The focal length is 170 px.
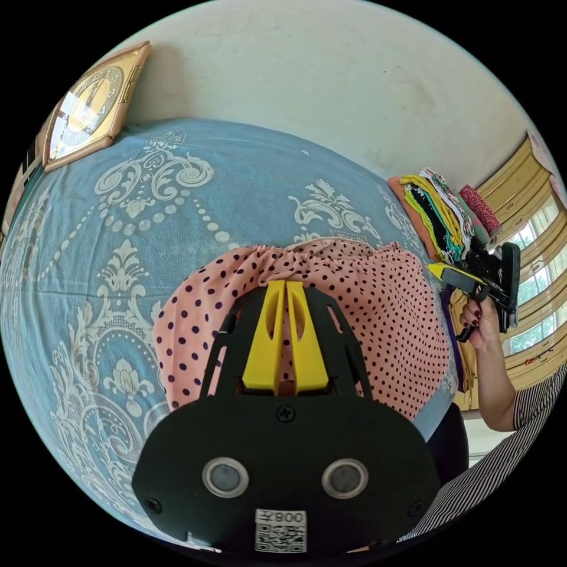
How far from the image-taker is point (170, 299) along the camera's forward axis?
0.533ft

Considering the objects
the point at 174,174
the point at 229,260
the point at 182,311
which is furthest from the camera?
the point at 174,174

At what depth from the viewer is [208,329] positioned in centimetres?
15.7

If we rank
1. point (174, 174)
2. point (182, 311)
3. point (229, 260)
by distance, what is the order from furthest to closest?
point (174, 174)
point (229, 260)
point (182, 311)

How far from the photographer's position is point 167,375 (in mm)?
138

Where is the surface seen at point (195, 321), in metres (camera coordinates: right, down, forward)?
(-0.096, 0.035, 0.161)

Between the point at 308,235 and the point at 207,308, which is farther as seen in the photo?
the point at 308,235

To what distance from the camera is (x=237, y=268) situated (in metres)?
0.194

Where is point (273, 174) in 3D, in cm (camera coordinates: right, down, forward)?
(-2.7, -28.0, 35.2)

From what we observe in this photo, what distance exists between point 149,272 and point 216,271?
0.108 m

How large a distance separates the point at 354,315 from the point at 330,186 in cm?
39.5

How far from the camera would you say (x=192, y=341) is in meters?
0.155

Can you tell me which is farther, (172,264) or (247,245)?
(247,245)

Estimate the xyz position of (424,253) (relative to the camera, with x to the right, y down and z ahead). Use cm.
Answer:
(64.4, -16.0, 58.9)

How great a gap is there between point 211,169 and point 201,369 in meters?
0.378

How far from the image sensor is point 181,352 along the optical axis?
14.9 cm

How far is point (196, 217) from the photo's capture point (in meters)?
0.240

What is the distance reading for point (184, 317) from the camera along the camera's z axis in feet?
0.524

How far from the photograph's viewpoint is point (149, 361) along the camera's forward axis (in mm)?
149

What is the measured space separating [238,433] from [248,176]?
0.413m

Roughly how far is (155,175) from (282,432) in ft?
1.425

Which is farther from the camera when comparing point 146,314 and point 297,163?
point 297,163

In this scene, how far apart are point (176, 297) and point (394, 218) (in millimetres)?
778
